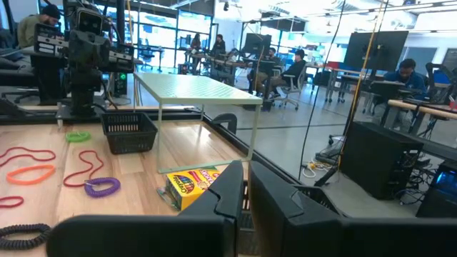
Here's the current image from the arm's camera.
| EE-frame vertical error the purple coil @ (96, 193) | 0.170 m down |
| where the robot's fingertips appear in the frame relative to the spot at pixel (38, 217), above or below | Above |
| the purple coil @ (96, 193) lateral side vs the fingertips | Left |
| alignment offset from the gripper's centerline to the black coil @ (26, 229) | 0.262 m to the left; 0.162 m down |
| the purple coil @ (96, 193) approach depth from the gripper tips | 0.215 m |
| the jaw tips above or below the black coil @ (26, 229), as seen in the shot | Above |
